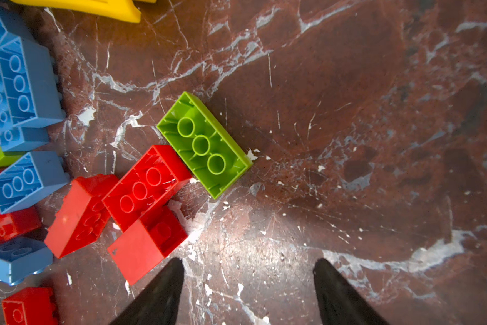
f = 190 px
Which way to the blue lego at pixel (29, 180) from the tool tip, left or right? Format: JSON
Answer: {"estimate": "left"}
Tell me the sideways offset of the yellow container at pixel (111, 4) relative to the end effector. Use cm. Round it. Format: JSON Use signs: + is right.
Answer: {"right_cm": -9}
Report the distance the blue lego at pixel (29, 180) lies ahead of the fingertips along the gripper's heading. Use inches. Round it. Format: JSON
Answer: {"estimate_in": 3}
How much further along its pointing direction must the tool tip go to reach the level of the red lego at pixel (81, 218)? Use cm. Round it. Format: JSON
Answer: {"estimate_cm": 5}
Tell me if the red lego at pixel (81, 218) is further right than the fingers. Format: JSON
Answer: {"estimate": false}
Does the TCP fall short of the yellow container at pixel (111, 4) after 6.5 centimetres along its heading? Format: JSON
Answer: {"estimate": true}
